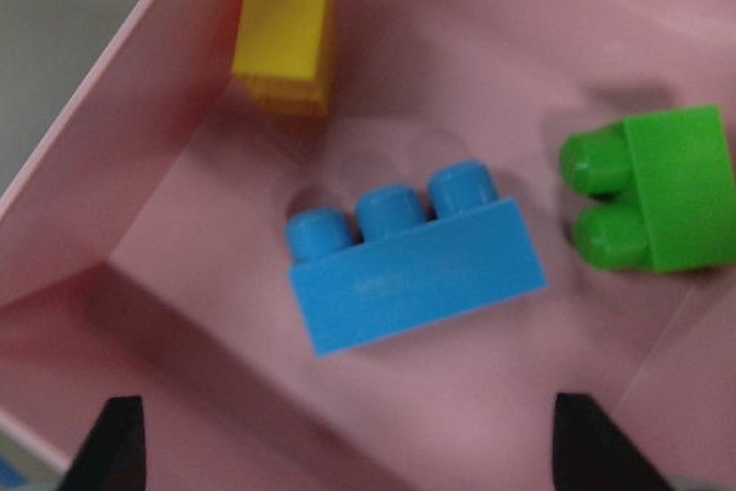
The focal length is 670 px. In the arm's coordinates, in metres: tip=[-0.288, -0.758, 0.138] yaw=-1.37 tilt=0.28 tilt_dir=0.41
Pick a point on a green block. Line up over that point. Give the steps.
Green block: at (660, 168)
Where the gripper would land: (350, 350)
Error right in the image ≈ 0.124 m
Error up in the image ≈ 0.069 m
Image right, in the arm's axes = (cos(yaw), sin(yaw)) = (cos(-1.37), sin(-1.37)) = (0.199, -0.980)
Image up, in the arm's axes = (-sin(yaw), cos(yaw)) = (0.980, 0.199)
Move = error right × image right + error up × image up = 0.124 × (0.199, -0.980) + 0.069 × (0.980, 0.199) = (0.092, -0.108) m
Target = tip + move = (-0.288, -0.758) + (0.092, -0.108) = (-0.196, -0.866) m
Distance to move = √(0.092² + (-0.108)²) = 0.142 m
Lined up to begin with (within 0.02 m)? 0.142 ≥ 0.02, so no
